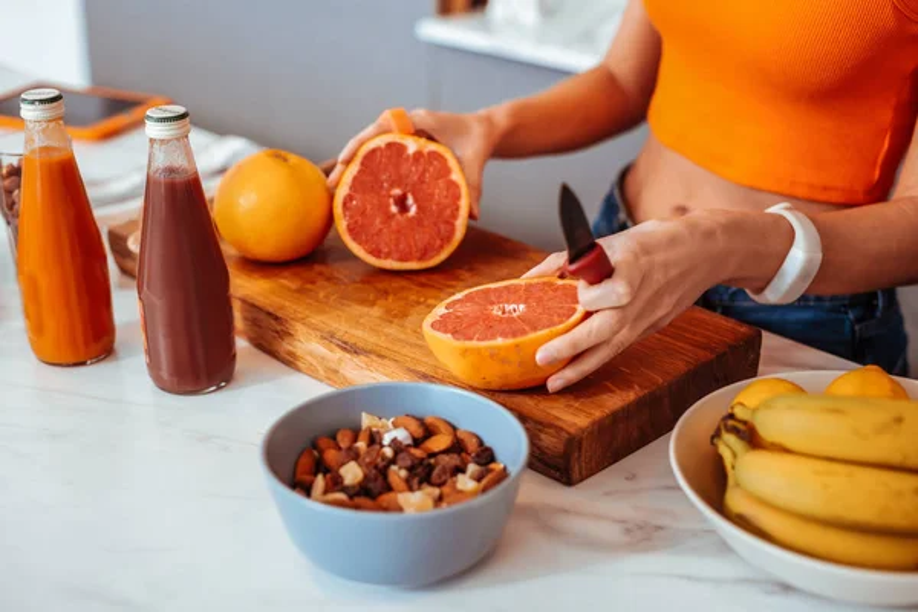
Can you tell me which is farther away, the grapefruit half seen at (502, 331) or the whole orange? Tell me briefly.
the whole orange

How far does the blue ceramic bowl seen at (393, 530) lie from the point of view of this shot? Tell me briefly.
Approximately 952 millimeters.

Are the camera and the surface at (273, 265) less than 2500 millimeters apart?
yes

how far the red juice bottle seen at (181, 268) from the blue ceramic bowl seen at (393, 530)
Answer in a sentence.
It comes to 299 millimeters.

